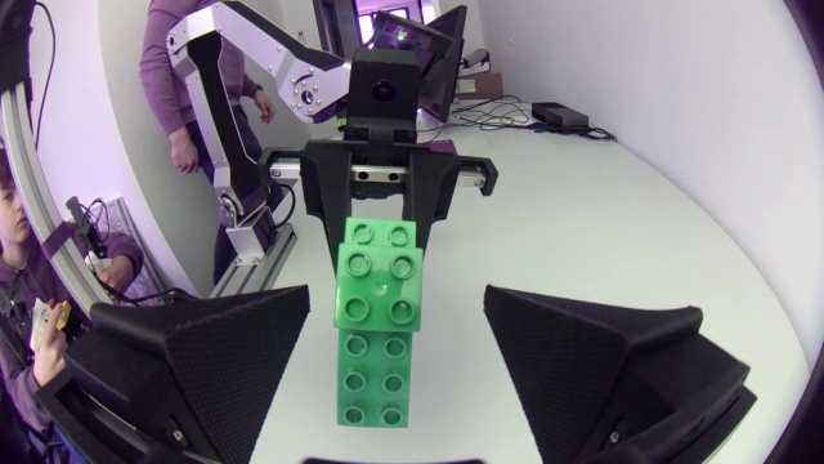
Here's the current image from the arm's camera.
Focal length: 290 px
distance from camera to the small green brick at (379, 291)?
I'd estimate 11.2 centimeters.
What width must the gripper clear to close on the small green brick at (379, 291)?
Just about 3.3 centimeters.
